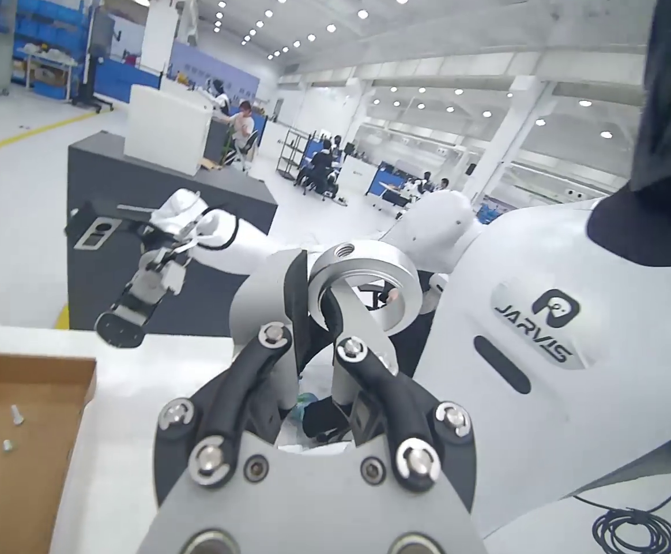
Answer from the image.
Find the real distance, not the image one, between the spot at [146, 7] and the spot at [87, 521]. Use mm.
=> 8129 millimetres
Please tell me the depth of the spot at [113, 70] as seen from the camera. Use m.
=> 4.54 metres
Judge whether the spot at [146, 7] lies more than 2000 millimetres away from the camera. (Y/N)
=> Y
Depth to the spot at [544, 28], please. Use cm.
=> 382 centimetres
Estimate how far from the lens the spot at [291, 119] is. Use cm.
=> 616 centimetres
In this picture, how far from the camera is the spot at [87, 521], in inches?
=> 12 inches
